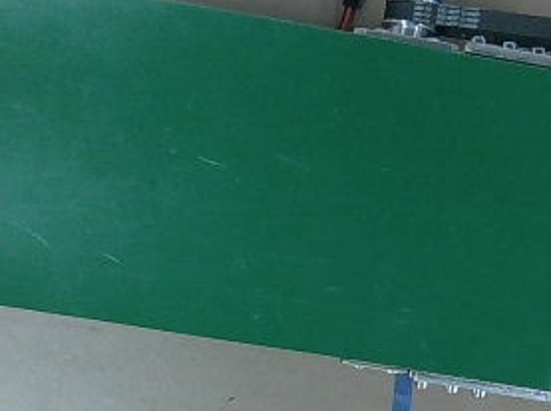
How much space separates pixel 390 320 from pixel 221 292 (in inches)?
3.11

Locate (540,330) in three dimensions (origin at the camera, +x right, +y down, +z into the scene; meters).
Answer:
(0.123, 0.058, 0.416)

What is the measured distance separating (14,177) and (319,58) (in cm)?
14.8

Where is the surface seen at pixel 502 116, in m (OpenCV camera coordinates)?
(0.104, -0.042, 0.419)

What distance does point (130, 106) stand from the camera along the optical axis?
0.43 meters

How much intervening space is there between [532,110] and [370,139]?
0.08 m

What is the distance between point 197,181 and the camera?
43.2cm

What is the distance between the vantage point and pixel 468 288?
420mm

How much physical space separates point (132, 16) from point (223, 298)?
134 millimetres

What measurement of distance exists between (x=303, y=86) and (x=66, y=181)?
0.380 feet

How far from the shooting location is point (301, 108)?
1.404 ft

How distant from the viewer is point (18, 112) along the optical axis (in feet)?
1.44

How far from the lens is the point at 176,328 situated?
43.0 centimetres

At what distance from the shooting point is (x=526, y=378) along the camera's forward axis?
0.42 m

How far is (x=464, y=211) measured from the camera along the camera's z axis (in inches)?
16.55

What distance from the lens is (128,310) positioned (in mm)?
433

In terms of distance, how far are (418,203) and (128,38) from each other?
0.494ft

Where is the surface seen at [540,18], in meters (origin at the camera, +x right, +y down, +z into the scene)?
(0.124, -0.088, 0.428)
